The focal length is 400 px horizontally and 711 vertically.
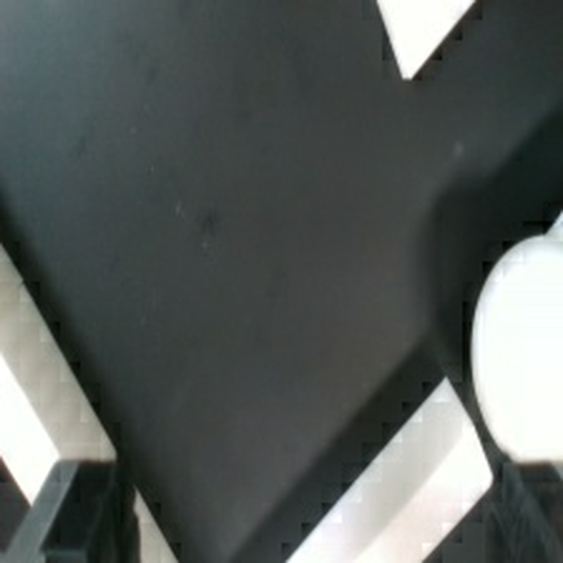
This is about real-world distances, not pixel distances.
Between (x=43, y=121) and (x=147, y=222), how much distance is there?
51mm

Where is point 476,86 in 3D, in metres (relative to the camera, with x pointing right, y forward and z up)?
(0.089, 0.185, 0.050)

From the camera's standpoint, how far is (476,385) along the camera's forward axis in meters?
0.174

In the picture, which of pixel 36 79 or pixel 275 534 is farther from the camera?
pixel 275 534

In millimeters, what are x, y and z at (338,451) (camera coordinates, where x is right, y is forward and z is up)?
(28, 213, -53)

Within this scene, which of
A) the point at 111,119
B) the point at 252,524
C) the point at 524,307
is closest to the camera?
the point at 524,307

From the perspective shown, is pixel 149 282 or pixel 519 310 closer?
pixel 519 310

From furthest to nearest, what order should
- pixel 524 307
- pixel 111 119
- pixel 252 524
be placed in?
pixel 252 524, pixel 111 119, pixel 524 307

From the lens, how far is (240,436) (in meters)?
0.210

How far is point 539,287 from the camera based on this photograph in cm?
15.9

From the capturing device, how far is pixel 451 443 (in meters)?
0.181

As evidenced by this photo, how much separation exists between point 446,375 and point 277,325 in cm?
9.0

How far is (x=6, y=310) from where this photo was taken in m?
0.177

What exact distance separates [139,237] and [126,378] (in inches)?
1.67

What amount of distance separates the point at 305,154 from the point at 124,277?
9.4 centimetres

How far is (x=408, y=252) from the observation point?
197 millimetres

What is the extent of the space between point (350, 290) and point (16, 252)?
0.162 m

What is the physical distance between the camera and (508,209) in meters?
0.195

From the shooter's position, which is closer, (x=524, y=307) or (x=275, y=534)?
(x=524, y=307)

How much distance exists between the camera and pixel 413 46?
0.559ft

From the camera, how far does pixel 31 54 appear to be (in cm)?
17.6

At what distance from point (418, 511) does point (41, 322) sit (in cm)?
18.6

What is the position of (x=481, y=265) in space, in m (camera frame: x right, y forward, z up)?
(0.098, 0.199, 0.003)
